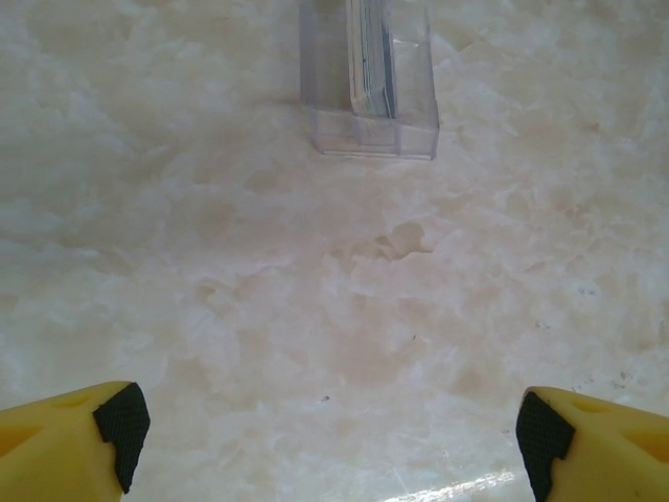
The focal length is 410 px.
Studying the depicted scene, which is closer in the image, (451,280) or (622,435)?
(622,435)

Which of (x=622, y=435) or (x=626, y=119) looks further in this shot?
(x=626, y=119)

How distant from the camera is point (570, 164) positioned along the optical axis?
0.36 metres

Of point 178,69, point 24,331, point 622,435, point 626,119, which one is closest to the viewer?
point 622,435

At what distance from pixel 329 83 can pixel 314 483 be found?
0.968 feet

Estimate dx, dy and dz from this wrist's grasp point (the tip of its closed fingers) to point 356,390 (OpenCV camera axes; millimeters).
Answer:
(20, 60, 192)

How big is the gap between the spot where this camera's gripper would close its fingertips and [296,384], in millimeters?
195

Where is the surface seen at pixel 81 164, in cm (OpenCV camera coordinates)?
(-17.1, -6.2, 28.3)

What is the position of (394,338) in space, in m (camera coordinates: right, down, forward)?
(0.049, 0.061, 0.298)

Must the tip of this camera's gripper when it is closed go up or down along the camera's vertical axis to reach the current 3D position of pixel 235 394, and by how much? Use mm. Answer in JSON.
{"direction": "down", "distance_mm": 59}

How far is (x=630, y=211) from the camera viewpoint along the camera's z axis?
1.177 feet

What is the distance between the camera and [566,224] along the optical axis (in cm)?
34.4

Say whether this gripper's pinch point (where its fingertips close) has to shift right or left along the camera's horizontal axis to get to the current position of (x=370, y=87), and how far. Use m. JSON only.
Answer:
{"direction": "right", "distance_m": 0.026}

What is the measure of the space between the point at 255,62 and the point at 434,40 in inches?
6.23

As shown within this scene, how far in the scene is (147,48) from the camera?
1.012ft

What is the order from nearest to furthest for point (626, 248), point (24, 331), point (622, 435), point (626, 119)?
1. point (622, 435)
2. point (24, 331)
3. point (626, 248)
4. point (626, 119)

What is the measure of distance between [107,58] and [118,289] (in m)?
0.17

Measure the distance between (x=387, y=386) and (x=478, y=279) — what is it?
109mm

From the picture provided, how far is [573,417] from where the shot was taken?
74 mm

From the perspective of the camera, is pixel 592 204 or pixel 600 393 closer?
pixel 600 393

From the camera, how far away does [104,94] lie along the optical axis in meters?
0.30

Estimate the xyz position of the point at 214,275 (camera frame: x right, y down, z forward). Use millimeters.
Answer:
(-78, 15, 285)

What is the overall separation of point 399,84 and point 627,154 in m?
0.22

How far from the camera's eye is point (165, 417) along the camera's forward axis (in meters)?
0.26

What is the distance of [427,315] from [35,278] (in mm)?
269

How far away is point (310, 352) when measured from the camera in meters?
0.29

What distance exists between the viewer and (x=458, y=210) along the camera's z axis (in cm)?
32.8
